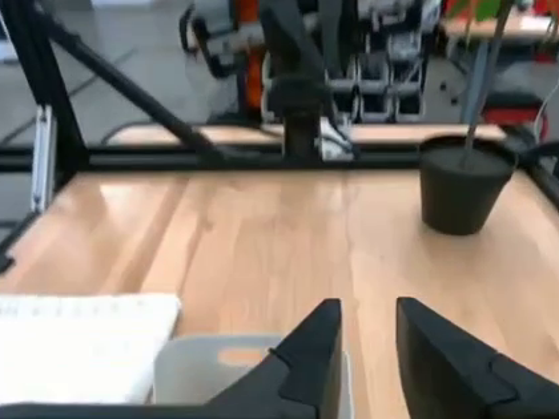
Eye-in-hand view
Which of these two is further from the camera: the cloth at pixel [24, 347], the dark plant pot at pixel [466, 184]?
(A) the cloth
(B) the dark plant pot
(B) the dark plant pot
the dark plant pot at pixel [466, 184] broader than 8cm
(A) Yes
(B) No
(A) Yes
